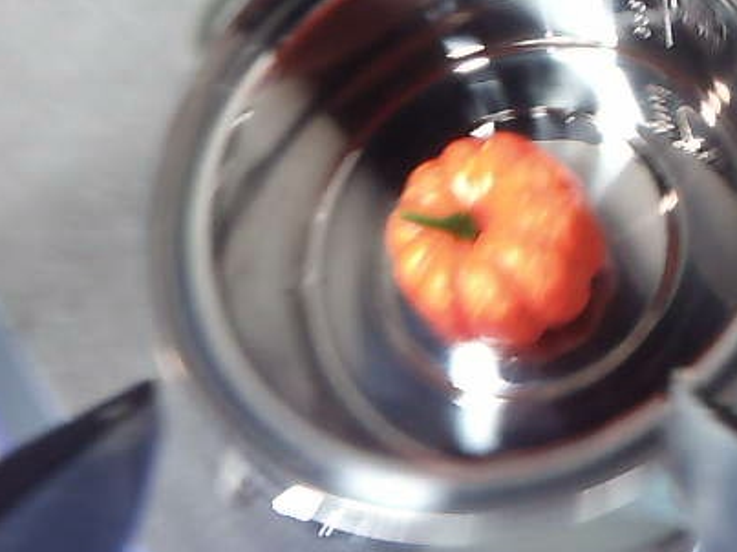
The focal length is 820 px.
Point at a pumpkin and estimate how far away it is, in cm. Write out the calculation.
Location: (498, 240)
Edges: (434, 157), (555, 330)
Apparent size = sqrt((555 - 434)**2 + (330 - 157)**2) = 211 px
Actual size ~ 8.0 cm
Distance = focal length * actual size / apparent size = 820 * 8.0 / 211 = 31.1 cm
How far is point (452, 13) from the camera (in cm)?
34.4
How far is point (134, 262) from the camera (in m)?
0.486
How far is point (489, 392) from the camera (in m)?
0.331
